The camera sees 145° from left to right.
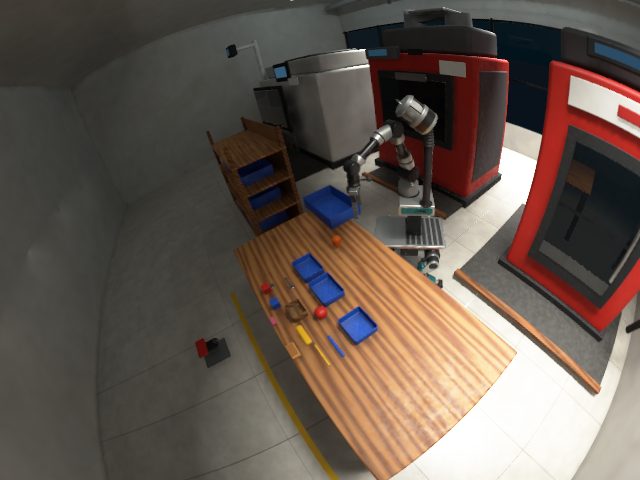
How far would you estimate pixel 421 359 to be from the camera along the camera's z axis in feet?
3.364

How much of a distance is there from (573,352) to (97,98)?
8.975 metres

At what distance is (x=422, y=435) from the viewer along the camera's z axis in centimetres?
76.1

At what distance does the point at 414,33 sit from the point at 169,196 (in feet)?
18.509

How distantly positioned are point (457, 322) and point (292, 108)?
4630 millimetres

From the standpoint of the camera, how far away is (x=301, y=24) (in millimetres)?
5323

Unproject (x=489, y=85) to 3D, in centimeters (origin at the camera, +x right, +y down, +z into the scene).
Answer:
(189.9, -173.1, 201.6)

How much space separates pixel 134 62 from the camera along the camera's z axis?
3.800 metres

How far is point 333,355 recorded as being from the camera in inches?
44.83

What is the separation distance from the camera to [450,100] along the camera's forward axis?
2.221m

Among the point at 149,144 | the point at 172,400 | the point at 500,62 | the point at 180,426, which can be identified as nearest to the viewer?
the point at 180,426

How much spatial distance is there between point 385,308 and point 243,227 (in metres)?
2.642

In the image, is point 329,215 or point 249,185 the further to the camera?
point 249,185

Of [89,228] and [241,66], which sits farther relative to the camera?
[241,66]

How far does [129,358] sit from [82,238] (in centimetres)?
238.3

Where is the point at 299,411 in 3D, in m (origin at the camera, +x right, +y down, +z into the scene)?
(-0.150, 1.252, 1.552)

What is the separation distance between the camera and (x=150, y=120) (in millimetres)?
4816

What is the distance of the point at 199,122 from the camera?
555.8cm

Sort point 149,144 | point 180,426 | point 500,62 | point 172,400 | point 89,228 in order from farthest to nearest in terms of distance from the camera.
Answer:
point 149,144 > point 89,228 > point 500,62 > point 172,400 > point 180,426

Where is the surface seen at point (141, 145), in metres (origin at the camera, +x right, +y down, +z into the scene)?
(-4.520, -2.393, 4.991)

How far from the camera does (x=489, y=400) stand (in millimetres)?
1274

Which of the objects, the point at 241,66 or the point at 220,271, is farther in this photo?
the point at 241,66

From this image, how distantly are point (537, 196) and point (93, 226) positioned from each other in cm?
621.4
